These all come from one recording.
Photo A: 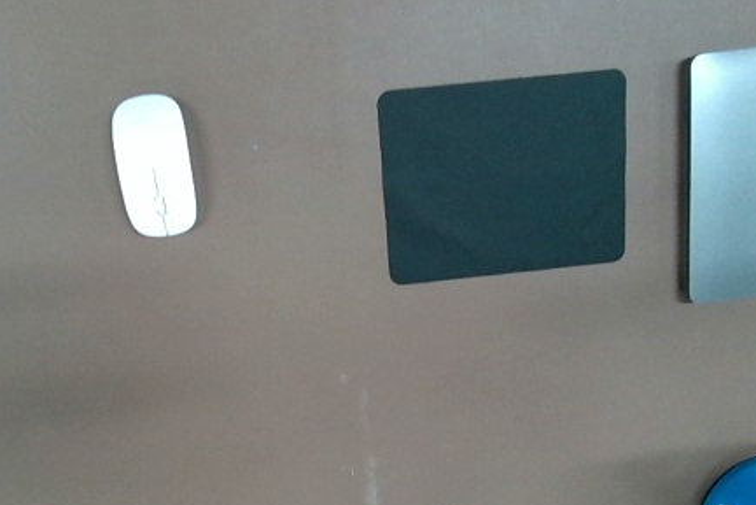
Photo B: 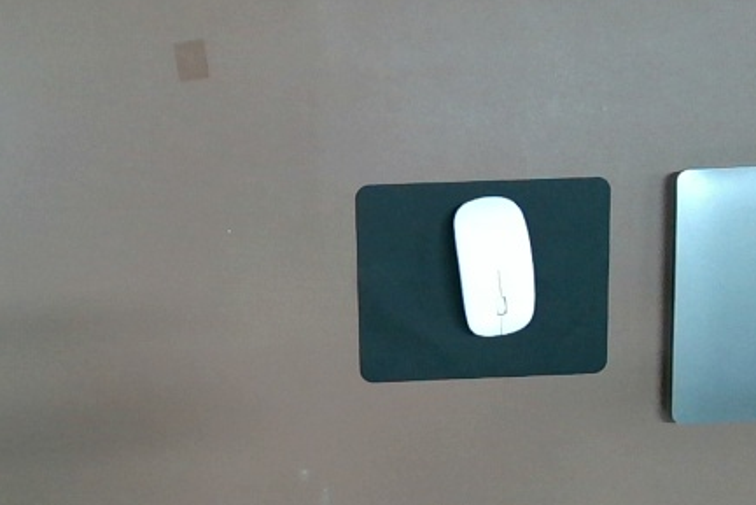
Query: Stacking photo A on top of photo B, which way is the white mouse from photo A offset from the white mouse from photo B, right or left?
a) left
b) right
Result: a)
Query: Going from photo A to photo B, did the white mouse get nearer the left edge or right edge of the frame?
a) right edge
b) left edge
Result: a)
